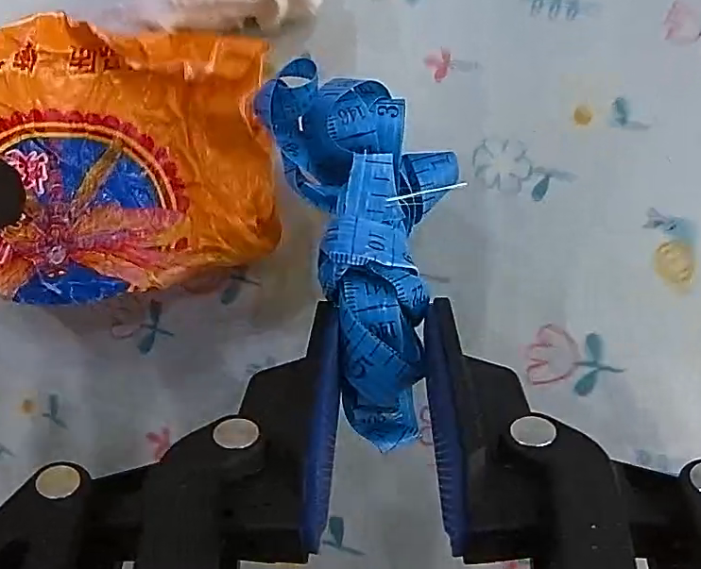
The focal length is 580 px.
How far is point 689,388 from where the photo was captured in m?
0.126

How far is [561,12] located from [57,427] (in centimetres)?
20.3

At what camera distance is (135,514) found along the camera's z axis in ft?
0.247

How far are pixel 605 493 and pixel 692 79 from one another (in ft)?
0.425

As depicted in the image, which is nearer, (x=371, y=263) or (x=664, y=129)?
(x=371, y=263)

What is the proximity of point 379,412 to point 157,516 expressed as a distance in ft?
0.197

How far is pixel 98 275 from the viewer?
15.0cm

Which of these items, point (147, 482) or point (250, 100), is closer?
point (147, 482)

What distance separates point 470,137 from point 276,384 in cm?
9.2

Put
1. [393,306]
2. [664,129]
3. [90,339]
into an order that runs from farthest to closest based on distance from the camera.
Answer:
[90,339] → [664,129] → [393,306]

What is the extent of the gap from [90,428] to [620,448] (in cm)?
14.6

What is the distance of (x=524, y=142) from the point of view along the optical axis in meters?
0.150

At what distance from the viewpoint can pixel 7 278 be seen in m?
0.146

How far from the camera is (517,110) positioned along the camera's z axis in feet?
0.501

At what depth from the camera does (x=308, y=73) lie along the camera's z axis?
0.411 ft

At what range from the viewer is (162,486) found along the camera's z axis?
2.88 inches

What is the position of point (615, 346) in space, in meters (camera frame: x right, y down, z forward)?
(0.064, 0.017, 0.133)

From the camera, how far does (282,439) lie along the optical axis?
0.281ft

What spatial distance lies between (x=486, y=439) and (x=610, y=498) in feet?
0.071

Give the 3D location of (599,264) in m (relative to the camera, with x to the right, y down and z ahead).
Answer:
(0.062, -0.003, 0.139)

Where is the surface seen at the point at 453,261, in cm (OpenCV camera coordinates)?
(2.6, -0.6, 14.9)

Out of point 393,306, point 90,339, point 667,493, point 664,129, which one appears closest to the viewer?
point 667,493

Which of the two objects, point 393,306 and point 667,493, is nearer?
point 667,493
